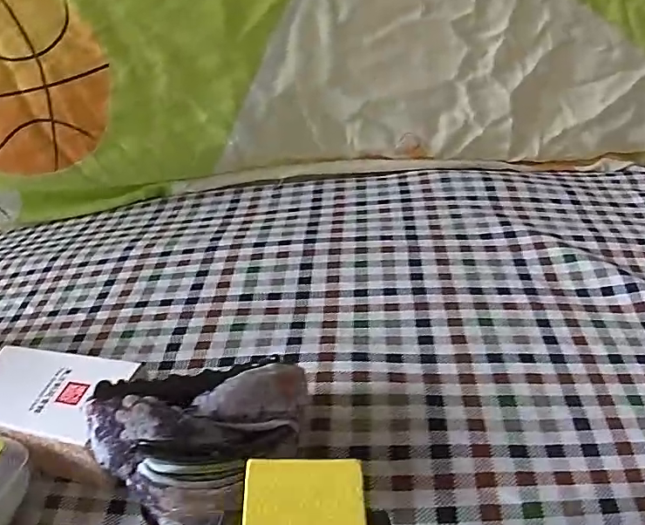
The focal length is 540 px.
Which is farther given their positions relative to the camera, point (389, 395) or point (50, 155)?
point (50, 155)

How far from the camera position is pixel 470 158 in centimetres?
36.0

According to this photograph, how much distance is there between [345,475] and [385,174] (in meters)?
0.287

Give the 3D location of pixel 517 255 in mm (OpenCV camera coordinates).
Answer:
(101, -7, 268)

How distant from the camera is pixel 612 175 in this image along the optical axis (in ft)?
1.141

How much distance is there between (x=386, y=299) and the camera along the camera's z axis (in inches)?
9.73

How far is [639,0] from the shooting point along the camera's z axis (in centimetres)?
29.5

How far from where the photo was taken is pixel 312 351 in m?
0.218

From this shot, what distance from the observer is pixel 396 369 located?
0.204 metres

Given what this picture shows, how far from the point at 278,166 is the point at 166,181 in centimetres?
7.8

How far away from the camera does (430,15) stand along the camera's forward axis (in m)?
0.307

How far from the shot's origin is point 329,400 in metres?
0.192

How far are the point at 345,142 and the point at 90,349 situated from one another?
210 millimetres

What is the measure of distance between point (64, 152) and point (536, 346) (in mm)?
307

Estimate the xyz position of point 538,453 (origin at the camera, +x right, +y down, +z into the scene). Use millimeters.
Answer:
(74, 61, 162)

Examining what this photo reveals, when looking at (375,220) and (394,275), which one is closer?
(394,275)

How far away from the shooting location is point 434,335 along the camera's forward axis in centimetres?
22.2

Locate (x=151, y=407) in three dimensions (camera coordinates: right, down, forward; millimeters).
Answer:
(-48, 39, 141)

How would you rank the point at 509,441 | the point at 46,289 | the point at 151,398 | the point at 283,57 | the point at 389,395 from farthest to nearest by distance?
the point at 283,57
the point at 46,289
the point at 389,395
the point at 509,441
the point at 151,398

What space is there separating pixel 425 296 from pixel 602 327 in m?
0.084

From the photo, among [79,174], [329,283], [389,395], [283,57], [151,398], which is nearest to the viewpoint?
[151,398]

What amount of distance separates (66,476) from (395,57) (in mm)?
292

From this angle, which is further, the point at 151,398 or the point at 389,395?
the point at 389,395
